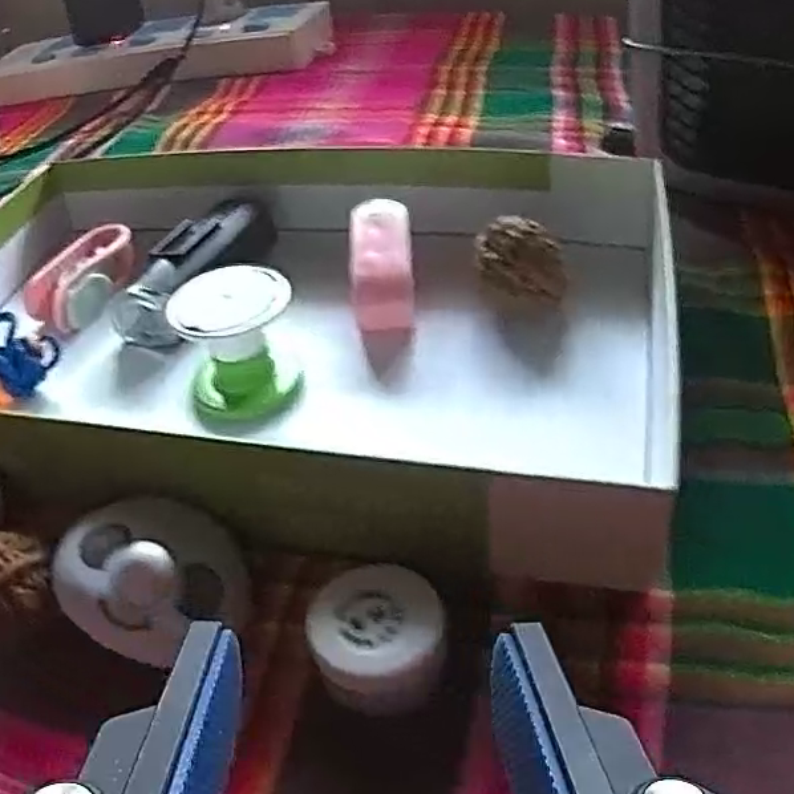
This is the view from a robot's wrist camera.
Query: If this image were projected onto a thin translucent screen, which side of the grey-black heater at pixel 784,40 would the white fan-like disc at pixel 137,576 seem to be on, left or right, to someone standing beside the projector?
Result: Left.
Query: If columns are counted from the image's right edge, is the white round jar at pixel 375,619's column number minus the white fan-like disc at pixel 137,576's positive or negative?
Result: Negative.
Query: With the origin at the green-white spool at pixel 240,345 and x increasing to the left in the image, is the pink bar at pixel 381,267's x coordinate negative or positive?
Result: Negative.
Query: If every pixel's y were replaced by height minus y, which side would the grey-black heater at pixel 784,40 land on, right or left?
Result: Right.
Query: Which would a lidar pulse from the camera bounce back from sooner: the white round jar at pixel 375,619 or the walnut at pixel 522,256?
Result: The white round jar.
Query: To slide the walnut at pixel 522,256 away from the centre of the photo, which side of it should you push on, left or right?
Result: Left.
